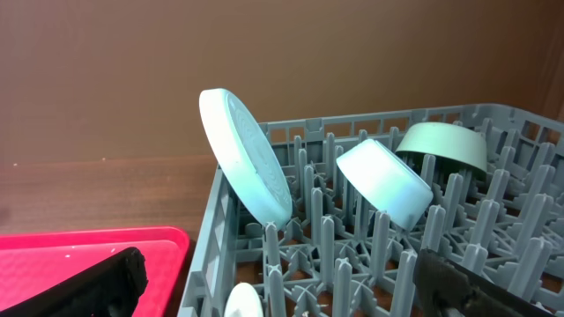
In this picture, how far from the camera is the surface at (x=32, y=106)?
Around 23.8 in.
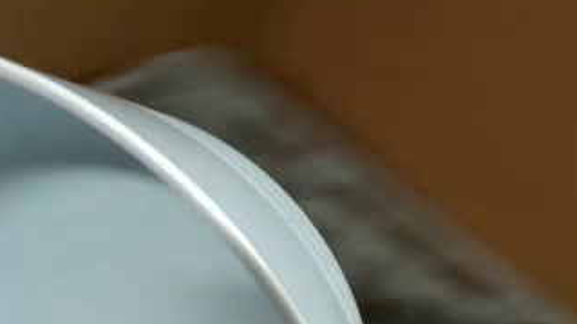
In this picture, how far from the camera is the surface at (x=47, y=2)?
Around 16.9 in.
